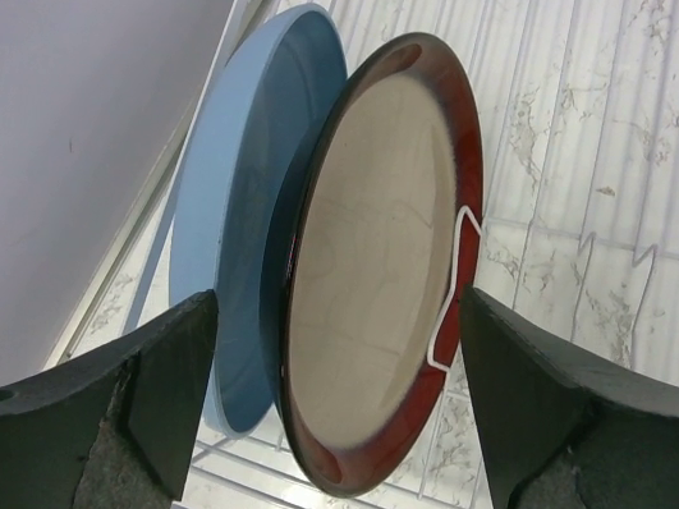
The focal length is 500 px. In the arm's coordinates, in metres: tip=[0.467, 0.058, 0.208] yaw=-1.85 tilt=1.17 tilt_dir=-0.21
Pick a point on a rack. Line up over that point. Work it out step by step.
Rack: at (616, 187)
Spot straight below the gripper: (366, 328)
Offset right in the picture ≈ 0.154 m
Offset up in the picture ≈ 0.101 m
Picture right, in the arm's axes = (cos(yaw), sin(yaw)) = (cos(-1.85), sin(-1.85)) = (-0.276, -0.961)
Picture up, in the arm's axes = (-sin(yaw), cos(yaw)) = (0.961, -0.276)
Move = offset right · picture right + offset up · picture up = 0.154 · (-0.276, -0.961) + 0.101 · (0.961, -0.276) = (0.055, -0.176) m
New position = tip + move = (0.467, 0.058) + (0.055, -0.176) = (0.522, -0.118) m
Distance to move = √(0.055² + (-0.176)²) = 0.184 m
Lined up already (within 0.02 m)? 0.184 ≥ 0.02, so no
